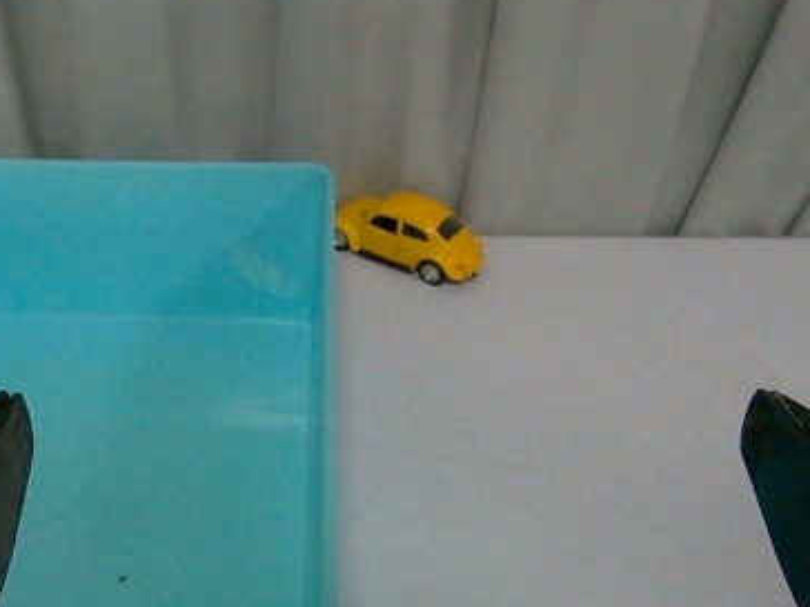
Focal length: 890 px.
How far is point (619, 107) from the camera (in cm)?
54.4
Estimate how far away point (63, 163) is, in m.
0.482
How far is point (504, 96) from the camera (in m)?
0.543
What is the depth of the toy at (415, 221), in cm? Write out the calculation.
Physical size ≈ 4.7 cm
Endpoints: (399, 266), (425, 197)
Apparent size = sqrt((425 - 399)^2 + (266 - 197)^2) = 74 px
Distance = focal length * physical size / apparent size = 890 * 4.7 / 74 = 56.5 cm
